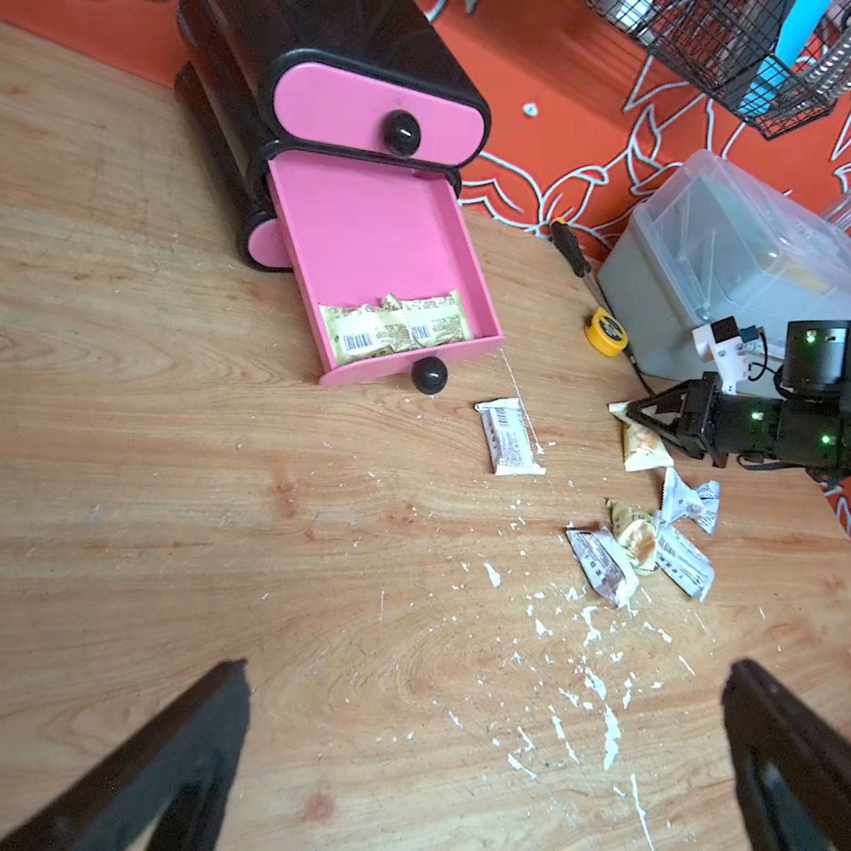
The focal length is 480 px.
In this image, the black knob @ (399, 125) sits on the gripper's left.
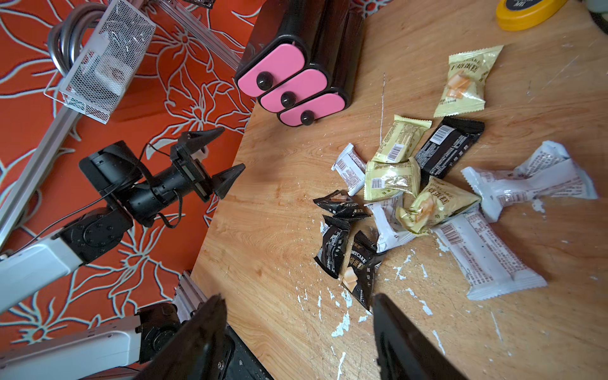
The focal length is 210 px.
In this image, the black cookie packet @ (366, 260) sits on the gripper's right.
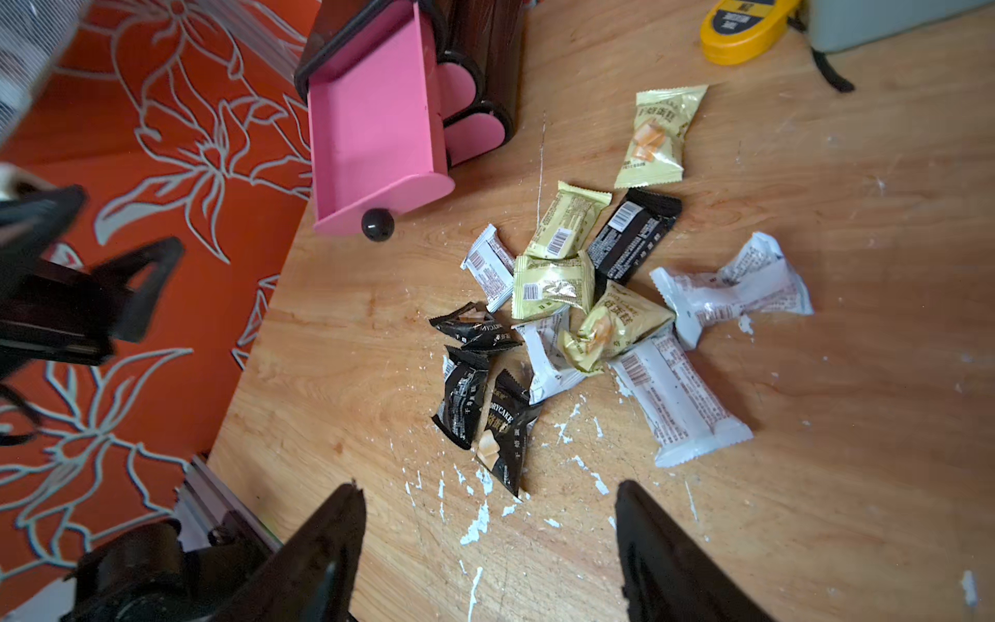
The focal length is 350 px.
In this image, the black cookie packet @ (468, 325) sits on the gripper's left.
